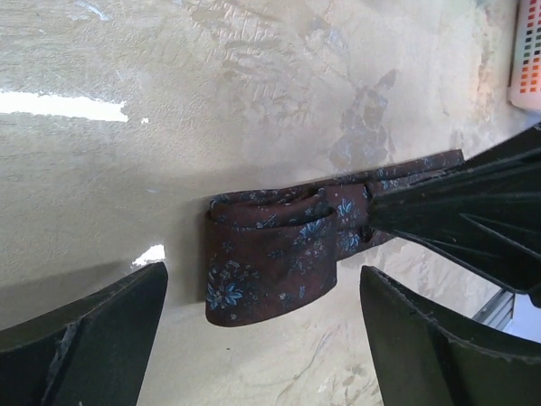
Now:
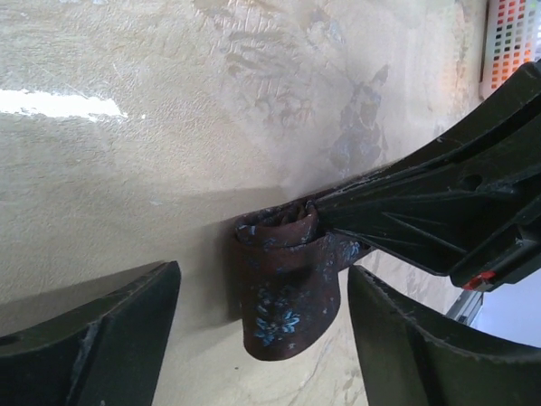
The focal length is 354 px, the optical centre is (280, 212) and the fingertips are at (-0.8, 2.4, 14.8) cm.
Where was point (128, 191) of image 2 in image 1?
[127, 179]
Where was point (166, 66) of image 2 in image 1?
[164, 72]
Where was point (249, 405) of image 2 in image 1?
[240, 386]
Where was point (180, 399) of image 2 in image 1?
[172, 369]
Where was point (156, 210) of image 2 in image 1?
[152, 197]
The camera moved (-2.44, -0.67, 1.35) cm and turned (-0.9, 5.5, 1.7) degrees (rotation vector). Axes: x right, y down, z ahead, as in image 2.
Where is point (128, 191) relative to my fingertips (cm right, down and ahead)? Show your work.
Match in image 1: (127, 179)
Lens distortion: small
Without the rotation = (127, 179) rotated by (0.9, -5.5, -1.7) degrees = (83, 177)
Parallax in x = 83 - 128 = -45 px
Pixels from centre = 83 - 280 = -197 px
Depth = (focal length · move right - pixels from centre · move ahead) / parallax = (354 · (-2.44) - (-197) · 1.35) / (-45) = (-863.76 - (-265.95)) / (-45) = -597.81 / (-45) = 13.3 cm
Right of the camera = (x - centre x) · depth / focal length = (128 - 280) · 13.3 / 354 = -5.7 cm
Down from the camera = (y - centre y) · depth / focal length = (191 - 212) · 13.3 / 354 = -0.8 cm
Offset = (right, down, depth) - fingertips = (-5.7, -0.8, 13.3) - (-0.8, 2.4, 14.8) = (-4.9, -3.2, -1.5) cm
Would closing now pinch that exact spot? no
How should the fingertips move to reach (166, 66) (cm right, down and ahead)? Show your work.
Match in image 1: (164, 72)
Lens distortion: small
Without the rotation = (164, 72) rotated by (0.9, -5.5, -1.7) degrees = (120, 64)
Parallax in x = 120 - 166 = -46 px
Pixels from centre = 120 - 280 = -160 px
Depth = (focal length · move right - pixels from centre · move ahead) / parallax = (354 · (-2.44) - (-160) · 1.35) / (-46) = (-863.76 - (-216)) / (-46) = -647.76 / (-46) = 14.1 cm
Right of the camera = (x - centre x) · depth / focal length = (166 - 280) · 14.1 / 354 = -4.5 cm
Down from the camera = (y - centre y) · depth / focal length = (66 - 212) · 14.1 / 354 = -5.8 cm
Offset = (right, down, depth) - fingertips = (-4.5, -5.8, 14.1) - (-0.8, 2.4, 14.8) = (-3.7, -8.2, -0.7) cm
Would closing now pinch that exact spot? no
